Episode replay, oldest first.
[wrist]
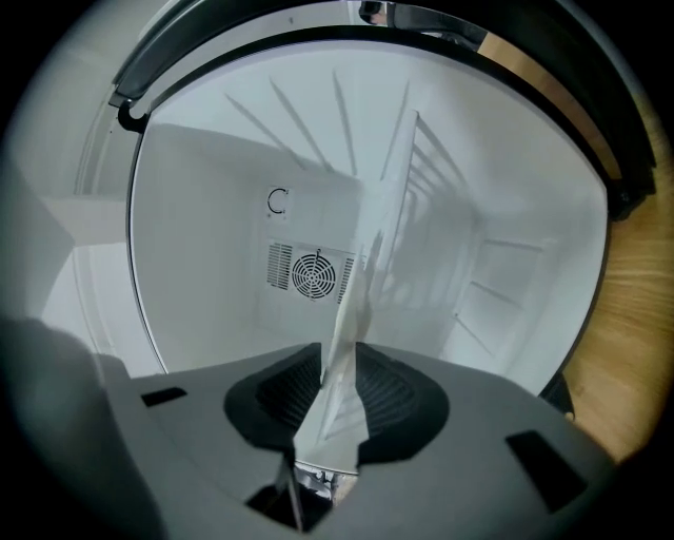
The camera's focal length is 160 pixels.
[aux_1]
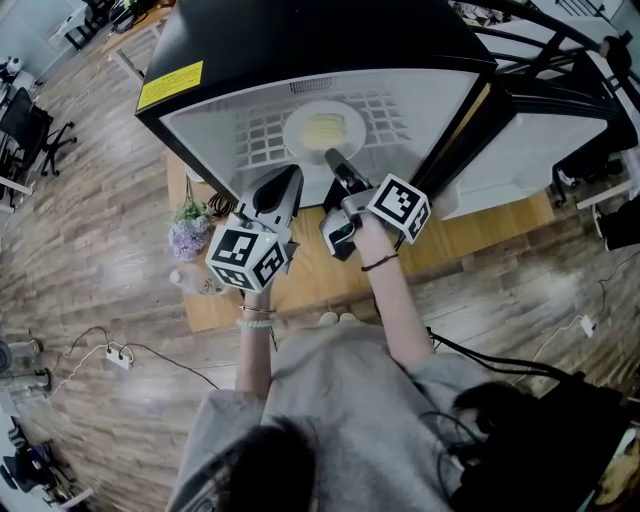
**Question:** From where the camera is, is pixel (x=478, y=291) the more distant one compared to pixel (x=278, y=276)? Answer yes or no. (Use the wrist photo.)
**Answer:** no

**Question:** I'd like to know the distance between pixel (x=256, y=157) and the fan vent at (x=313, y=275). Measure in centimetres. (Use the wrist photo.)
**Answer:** 20.2

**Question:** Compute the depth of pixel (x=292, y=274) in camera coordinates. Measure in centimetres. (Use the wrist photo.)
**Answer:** 28.5

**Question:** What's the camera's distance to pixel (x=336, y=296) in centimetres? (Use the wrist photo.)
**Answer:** 27.8

